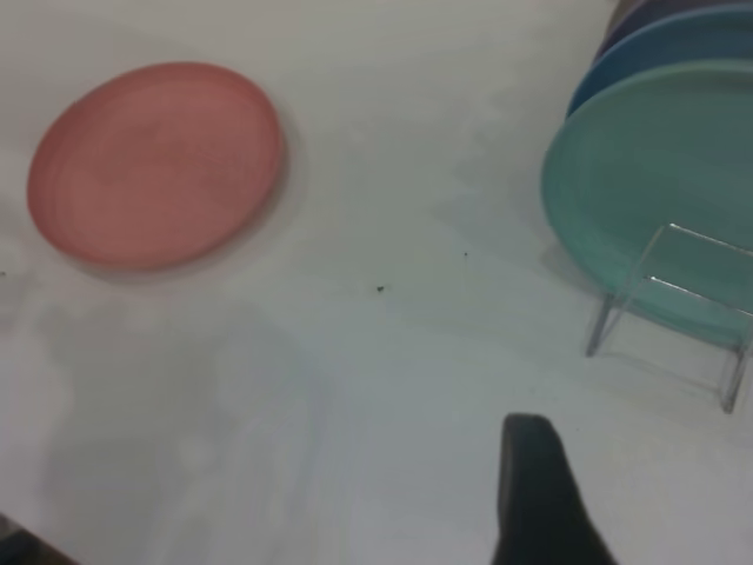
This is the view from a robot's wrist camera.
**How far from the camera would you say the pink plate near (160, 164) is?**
Approx. 60.1 cm.

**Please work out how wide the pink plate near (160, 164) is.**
Approx. 21.2 cm.

